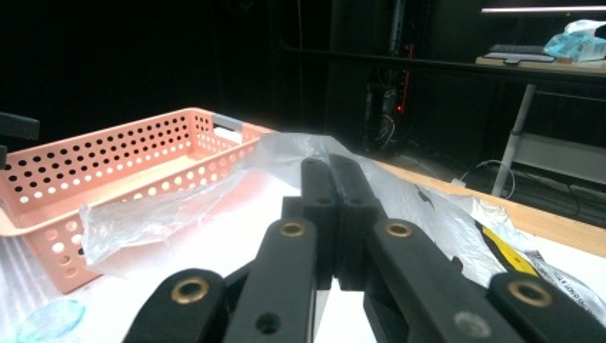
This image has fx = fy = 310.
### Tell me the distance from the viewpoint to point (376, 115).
1.93 meters

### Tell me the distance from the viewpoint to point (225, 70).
1.52 meters

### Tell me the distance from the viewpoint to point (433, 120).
1.87 meters

